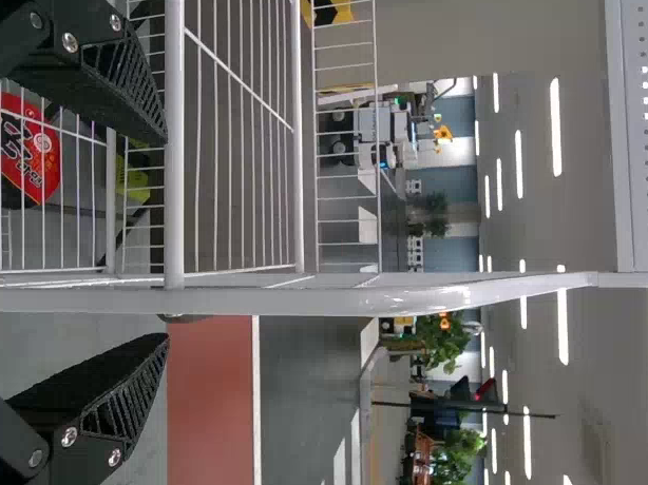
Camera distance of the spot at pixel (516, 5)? 154.2 cm
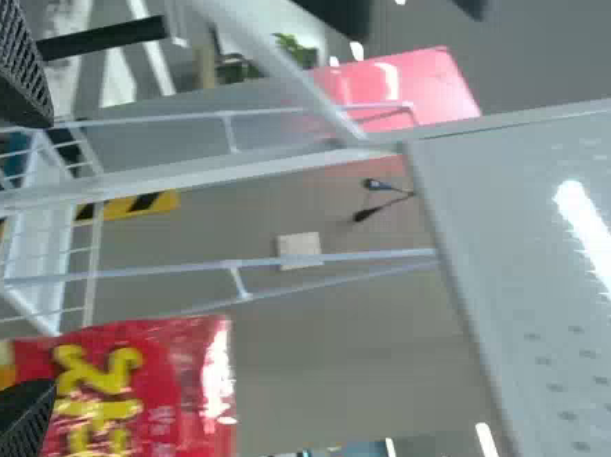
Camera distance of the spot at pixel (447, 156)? 42.1 cm
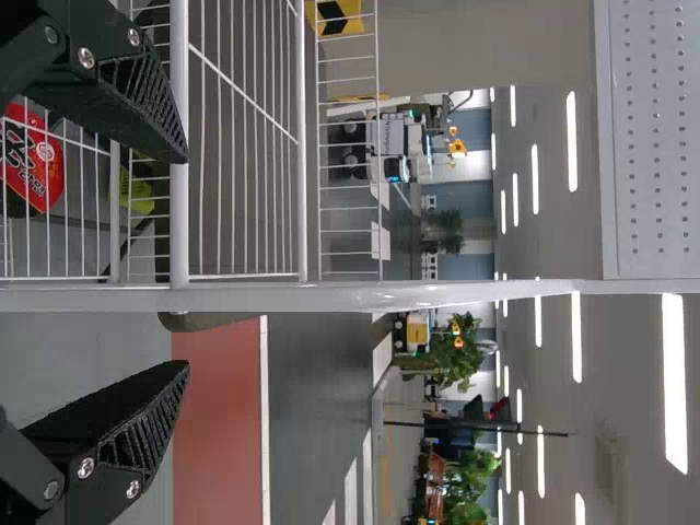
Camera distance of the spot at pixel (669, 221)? 45.7 cm
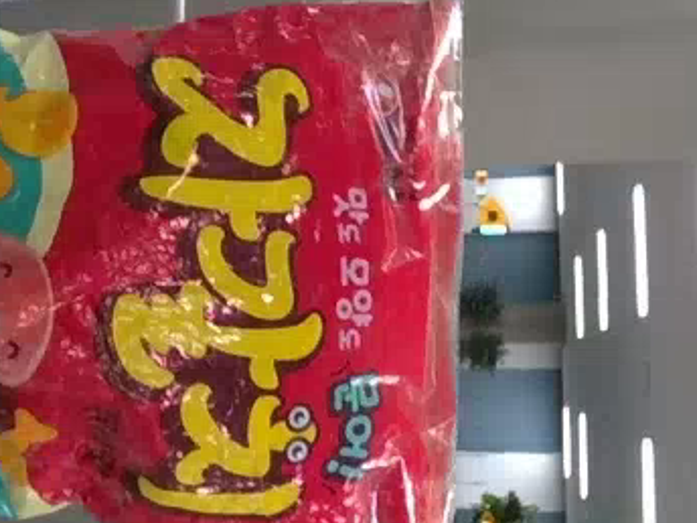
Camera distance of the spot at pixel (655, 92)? 154.7 cm
